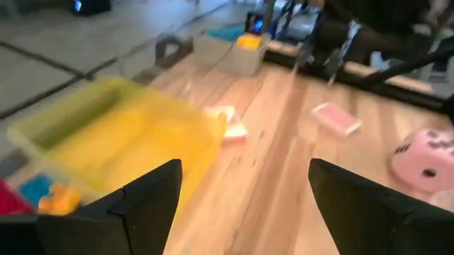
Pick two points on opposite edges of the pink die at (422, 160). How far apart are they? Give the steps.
Real size ≈ 10.3 cm
Opposite edges: (422, 129), (422, 190)
Size in the image = 190 - 129 = 61 px
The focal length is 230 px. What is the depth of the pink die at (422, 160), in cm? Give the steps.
Distance from the camera = focal length * real size / size in the image = 230 * 10.3 / 61 = 38.8 cm
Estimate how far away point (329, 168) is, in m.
0.092
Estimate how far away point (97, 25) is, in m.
2.902
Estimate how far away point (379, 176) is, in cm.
41.2
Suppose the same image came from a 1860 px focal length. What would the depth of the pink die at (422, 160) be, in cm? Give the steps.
Distance from the camera = focal length * real size / size in the image = 1860 * 10.3 / 61 = 314.1 cm
